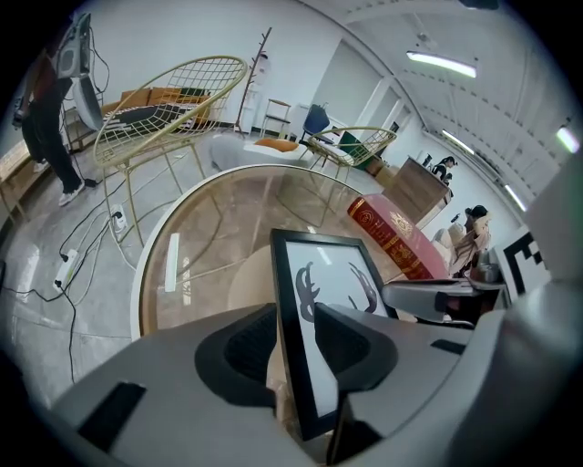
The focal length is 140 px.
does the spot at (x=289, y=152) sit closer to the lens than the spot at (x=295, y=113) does yes
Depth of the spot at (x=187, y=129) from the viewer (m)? 1.30
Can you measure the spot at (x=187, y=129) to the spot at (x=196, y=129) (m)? 0.15
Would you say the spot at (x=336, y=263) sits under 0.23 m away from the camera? yes
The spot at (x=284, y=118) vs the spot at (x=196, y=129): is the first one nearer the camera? no
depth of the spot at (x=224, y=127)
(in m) 1.94
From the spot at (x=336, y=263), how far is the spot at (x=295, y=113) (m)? 3.08
